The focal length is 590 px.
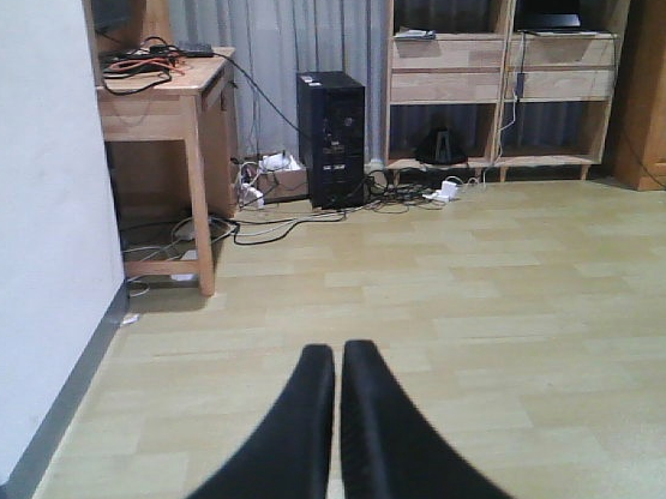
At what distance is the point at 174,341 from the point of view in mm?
1811

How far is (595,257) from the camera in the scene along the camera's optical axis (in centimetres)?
235.5

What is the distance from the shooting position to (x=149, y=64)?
6.503 ft

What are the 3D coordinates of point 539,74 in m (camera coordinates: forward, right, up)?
(2.971, 1.034, 0.876)

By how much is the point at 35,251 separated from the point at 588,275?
1829 millimetres

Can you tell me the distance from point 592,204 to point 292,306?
67.77 inches

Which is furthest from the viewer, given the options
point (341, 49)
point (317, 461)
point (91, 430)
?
point (341, 49)

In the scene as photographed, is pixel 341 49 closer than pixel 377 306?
No

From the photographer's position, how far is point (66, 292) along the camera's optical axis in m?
1.483

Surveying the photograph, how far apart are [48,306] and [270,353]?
2.040 ft

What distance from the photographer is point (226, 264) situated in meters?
2.306

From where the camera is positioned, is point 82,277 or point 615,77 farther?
point 615,77

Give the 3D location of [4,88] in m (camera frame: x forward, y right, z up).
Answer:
(1.198, -0.657, 0.323)

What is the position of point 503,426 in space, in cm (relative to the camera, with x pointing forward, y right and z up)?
(145.9, 41.3, -43.0)

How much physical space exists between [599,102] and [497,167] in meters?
0.620

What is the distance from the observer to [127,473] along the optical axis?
1326mm

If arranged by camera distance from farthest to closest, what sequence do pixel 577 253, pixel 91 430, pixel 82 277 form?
pixel 577 253 > pixel 82 277 > pixel 91 430

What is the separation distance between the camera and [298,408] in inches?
3.59

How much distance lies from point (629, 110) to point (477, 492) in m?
3.482

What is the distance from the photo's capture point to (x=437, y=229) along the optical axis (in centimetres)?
262.7

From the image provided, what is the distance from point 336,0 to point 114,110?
1.777m

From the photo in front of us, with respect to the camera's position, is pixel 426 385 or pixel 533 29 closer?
pixel 426 385

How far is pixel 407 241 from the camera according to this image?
251.2 cm
